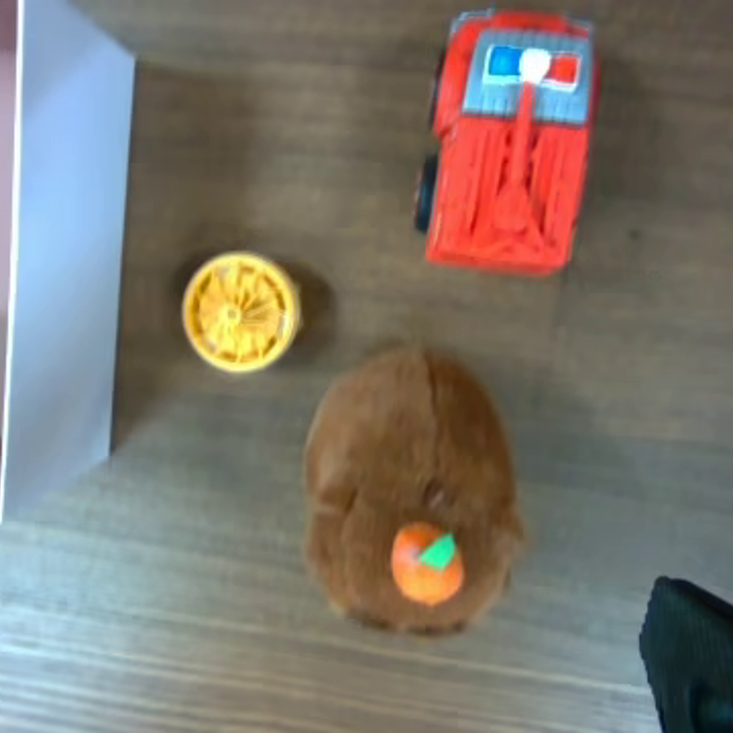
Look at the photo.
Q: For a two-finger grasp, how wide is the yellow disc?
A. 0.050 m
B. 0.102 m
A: A
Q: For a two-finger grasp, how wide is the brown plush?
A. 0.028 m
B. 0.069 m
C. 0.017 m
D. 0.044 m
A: B
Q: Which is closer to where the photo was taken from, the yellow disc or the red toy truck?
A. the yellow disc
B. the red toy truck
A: B
